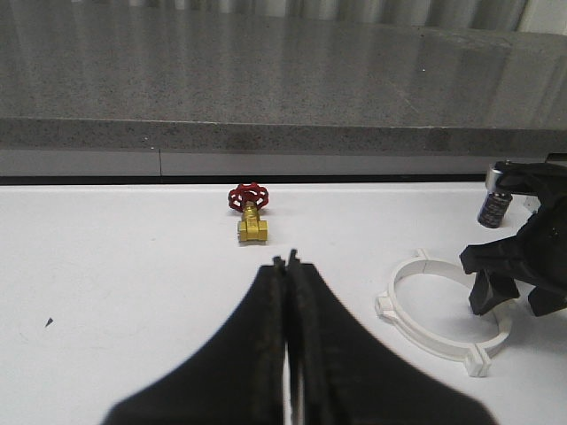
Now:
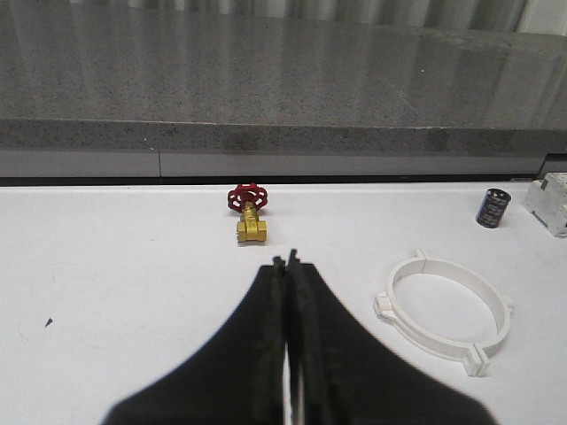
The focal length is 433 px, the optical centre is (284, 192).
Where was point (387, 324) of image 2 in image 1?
[388, 324]
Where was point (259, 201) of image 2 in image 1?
[259, 201]
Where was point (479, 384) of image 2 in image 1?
[481, 385]
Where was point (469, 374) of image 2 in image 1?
[470, 375]
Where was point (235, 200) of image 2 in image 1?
[235, 200]
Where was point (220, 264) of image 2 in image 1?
[220, 264]
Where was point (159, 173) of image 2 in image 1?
[160, 172]
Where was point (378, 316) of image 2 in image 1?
[379, 316]
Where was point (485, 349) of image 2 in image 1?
[486, 349]
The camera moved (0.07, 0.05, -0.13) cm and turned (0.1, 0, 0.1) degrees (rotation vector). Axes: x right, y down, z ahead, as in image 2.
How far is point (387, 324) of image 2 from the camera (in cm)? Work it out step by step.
Same point in image 1: (388, 324)
Lens distortion: small
Without the rotation = (388, 324) rotated by (-0.1, 0, -0.1) degrees = (388, 325)
Shift in x = 388 - 387 = 1 px, too small to triangulate
Depth ≈ 43.5 cm
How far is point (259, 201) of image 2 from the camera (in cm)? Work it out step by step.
Same point in image 1: (259, 201)
Lens distortion: small
Without the rotation = (259, 201) rotated by (-0.1, 0, -0.1) degrees = (259, 202)
Shift in y = 202 - 201 = 1 px, too small to triangulate
Depth ≈ 57.5 cm
